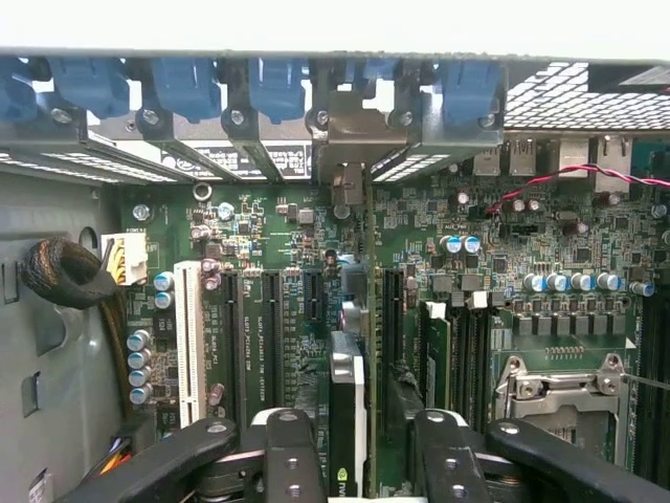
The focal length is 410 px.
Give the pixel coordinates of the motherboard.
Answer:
(271, 262)

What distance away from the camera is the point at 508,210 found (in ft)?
0.689

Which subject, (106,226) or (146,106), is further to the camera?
(106,226)

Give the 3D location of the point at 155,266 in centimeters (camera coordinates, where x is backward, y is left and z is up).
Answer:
(-20.6, 9.0, -0.5)

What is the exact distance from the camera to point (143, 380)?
8.02 inches

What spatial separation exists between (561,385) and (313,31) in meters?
0.228

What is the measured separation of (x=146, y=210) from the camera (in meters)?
0.203

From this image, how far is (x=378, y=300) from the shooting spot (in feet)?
0.697

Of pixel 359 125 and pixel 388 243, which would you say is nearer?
pixel 359 125

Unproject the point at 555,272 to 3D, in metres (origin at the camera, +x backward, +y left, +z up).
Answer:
(-0.218, -0.118, -0.009)

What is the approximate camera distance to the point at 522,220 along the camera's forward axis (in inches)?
8.44

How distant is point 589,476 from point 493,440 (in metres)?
0.020

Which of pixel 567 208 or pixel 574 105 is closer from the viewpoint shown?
pixel 574 105

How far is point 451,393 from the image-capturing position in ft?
0.717

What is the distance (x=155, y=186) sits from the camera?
203 millimetres

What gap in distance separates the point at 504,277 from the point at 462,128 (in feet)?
0.446

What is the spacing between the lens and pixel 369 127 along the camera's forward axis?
0.101 meters

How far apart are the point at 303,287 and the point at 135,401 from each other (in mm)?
100

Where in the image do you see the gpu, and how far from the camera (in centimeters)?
(348, 419), 14.1 centimeters
